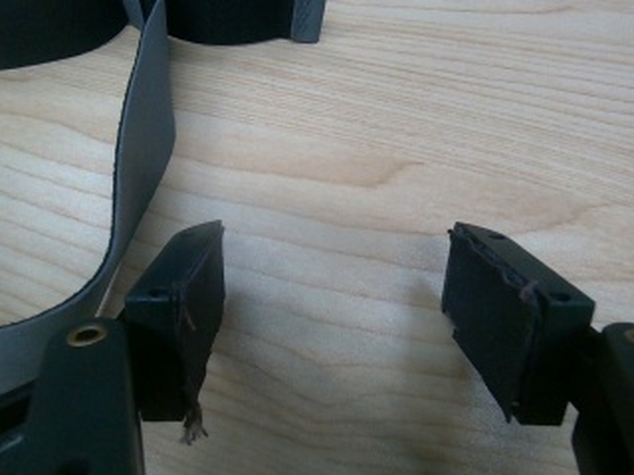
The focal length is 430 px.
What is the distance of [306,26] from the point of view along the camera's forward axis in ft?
0.51

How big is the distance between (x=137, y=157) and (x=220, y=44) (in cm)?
7.0

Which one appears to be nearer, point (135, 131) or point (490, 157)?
point (135, 131)

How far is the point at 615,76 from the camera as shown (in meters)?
0.16

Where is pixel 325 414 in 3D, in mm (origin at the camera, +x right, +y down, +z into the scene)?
(2, 40, 98)

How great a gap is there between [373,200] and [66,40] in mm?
123

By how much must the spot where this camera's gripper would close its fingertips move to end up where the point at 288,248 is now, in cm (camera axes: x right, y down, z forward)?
(-1.0, -0.6, 0.5)

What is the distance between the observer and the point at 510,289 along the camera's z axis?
0.238 feet

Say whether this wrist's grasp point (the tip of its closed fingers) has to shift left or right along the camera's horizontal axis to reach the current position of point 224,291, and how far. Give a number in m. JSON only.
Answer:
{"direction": "left", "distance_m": 0.026}

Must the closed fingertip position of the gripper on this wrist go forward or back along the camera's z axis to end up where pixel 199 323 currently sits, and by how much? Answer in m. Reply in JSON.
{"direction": "back", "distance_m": 0.038}

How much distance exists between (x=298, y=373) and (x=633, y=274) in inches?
3.71

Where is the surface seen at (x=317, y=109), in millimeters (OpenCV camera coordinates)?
(0, -43, 143)

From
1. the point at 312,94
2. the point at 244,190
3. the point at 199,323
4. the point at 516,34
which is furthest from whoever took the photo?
the point at 516,34

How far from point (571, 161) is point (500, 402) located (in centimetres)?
9.5

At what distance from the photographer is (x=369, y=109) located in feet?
0.47

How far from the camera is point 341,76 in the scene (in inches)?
5.97

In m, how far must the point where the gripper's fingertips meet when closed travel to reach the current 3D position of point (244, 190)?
0.04

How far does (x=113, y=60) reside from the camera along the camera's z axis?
15.1 cm

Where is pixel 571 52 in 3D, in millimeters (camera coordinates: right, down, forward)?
(94, -68, 163)

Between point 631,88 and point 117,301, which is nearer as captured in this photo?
point 117,301

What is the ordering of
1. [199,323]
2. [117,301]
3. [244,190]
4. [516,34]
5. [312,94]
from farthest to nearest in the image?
[516,34] → [312,94] → [244,190] → [117,301] → [199,323]

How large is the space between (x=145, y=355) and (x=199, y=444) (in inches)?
1.51

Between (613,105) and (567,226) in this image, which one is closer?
(567,226)

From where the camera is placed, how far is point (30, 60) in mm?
146

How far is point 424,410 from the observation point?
0.10 metres

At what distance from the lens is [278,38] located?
160 millimetres

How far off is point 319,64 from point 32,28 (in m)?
0.10
